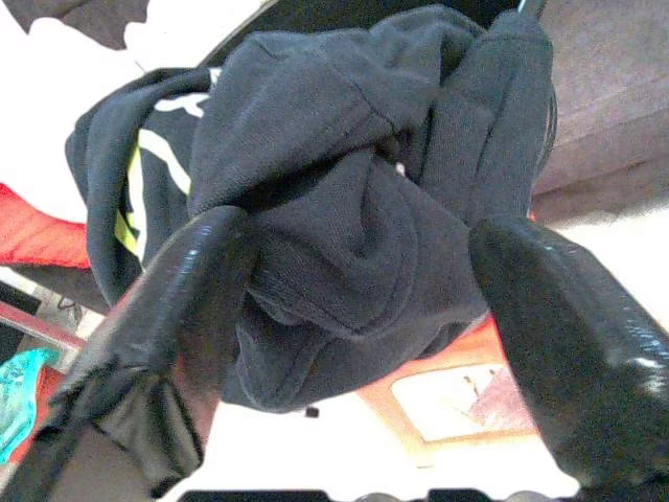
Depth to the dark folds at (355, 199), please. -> roughly 108 millimetres
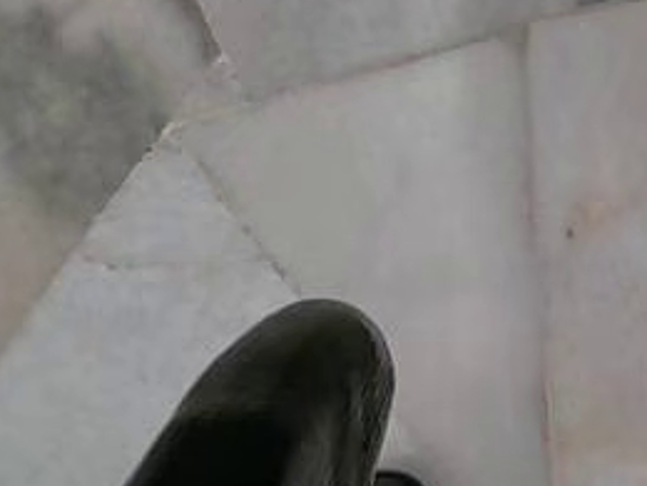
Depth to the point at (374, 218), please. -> roughly 653 millimetres
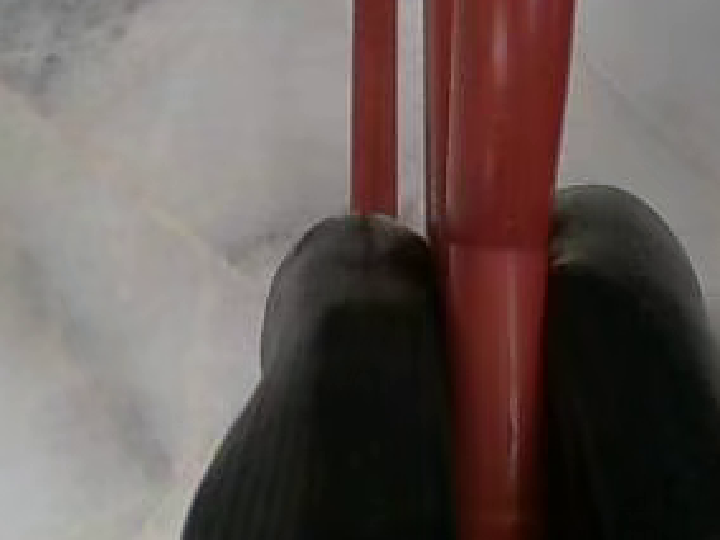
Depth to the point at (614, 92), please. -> roughly 627 millimetres
